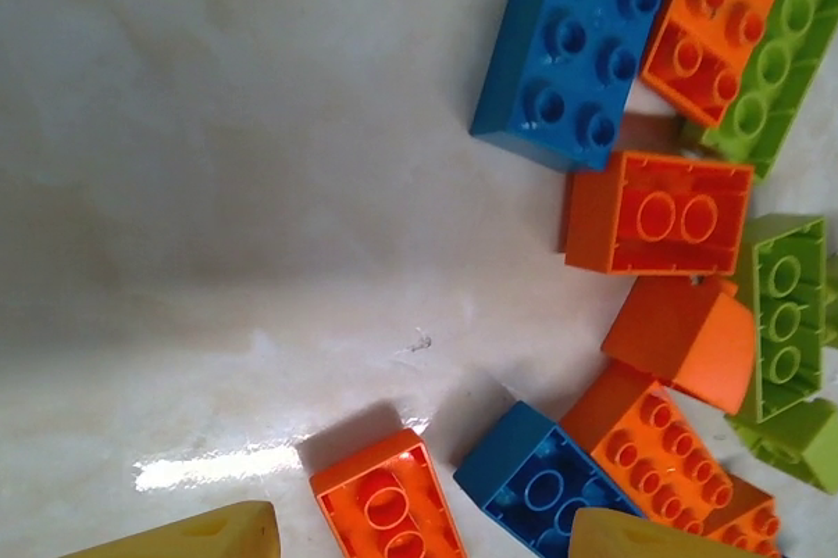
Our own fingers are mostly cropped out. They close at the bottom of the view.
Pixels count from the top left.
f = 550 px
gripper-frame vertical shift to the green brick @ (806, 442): 4.3 centimetres down
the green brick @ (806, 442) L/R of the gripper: right
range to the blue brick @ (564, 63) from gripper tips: 10.9 centimetres
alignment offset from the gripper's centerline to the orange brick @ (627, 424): 6.2 centimetres to the right, 2.7 centimetres down
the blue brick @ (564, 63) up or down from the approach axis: up
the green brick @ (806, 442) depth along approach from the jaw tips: 8.2 centimetres
